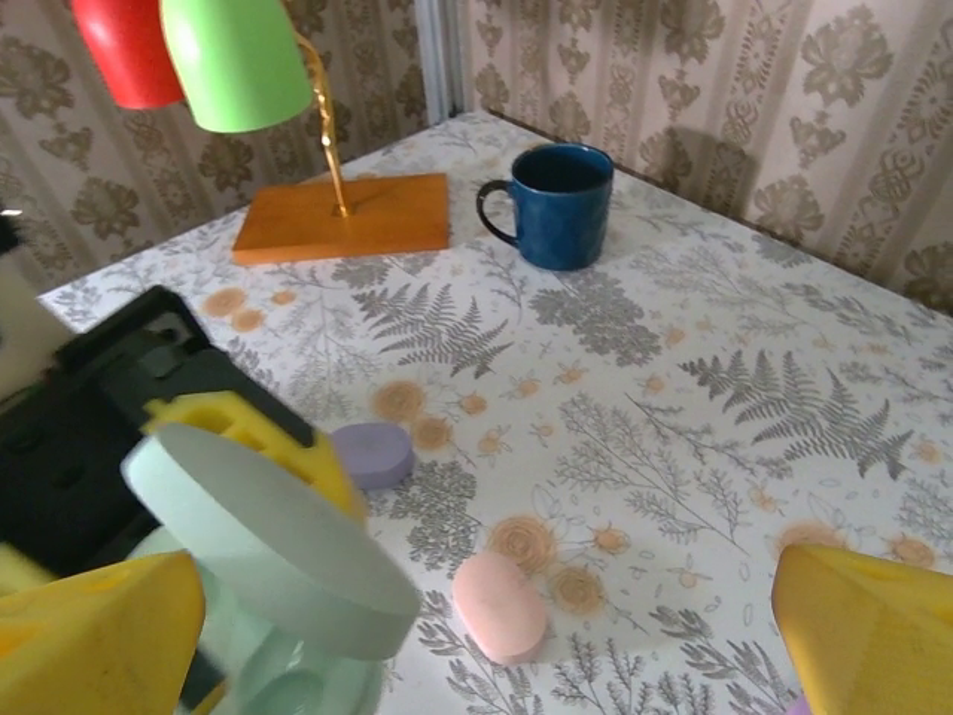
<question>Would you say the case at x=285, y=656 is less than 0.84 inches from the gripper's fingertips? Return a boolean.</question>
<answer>False</answer>
